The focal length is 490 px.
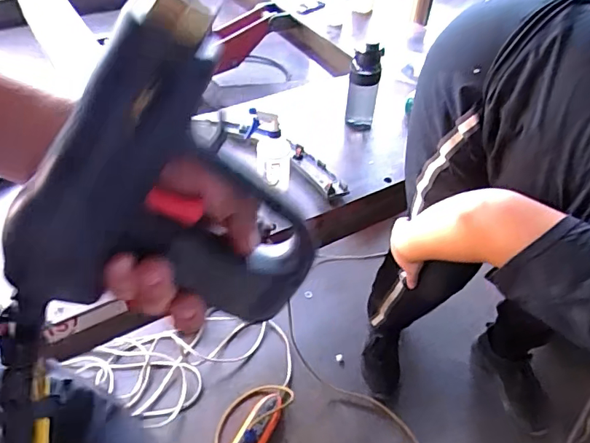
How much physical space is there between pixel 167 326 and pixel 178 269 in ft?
4.01

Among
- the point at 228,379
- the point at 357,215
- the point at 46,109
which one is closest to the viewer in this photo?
the point at 46,109

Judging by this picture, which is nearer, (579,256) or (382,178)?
(579,256)

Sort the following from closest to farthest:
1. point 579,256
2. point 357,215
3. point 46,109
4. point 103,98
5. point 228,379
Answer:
point 103,98 → point 46,109 → point 579,256 → point 357,215 → point 228,379

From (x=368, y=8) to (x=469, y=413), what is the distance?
1.57m

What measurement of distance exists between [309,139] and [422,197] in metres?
0.78

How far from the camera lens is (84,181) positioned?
250 millimetres

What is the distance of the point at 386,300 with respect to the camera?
120.5cm

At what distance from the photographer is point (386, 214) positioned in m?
1.24

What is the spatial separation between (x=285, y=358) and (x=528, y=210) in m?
0.90

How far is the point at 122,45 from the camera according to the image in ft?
0.71

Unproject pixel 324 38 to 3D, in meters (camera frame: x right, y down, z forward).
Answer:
(0.108, -0.668, 1.790)

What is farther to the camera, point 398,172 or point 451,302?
point 451,302

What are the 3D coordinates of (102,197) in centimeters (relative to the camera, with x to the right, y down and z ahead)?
(-10.0, -1.2, 25.3)

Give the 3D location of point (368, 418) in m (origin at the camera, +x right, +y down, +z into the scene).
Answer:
(0.195, 0.521, 1.292)

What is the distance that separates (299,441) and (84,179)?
1.17 m

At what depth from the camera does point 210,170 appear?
0.898 ft

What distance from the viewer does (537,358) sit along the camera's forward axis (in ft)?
4.23

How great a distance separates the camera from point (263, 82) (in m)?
2.65

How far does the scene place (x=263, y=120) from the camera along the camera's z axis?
99.7cm

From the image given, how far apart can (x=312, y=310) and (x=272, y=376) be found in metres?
0.26

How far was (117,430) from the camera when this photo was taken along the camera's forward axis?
60.5 centimetres

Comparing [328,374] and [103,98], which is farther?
[328,374]
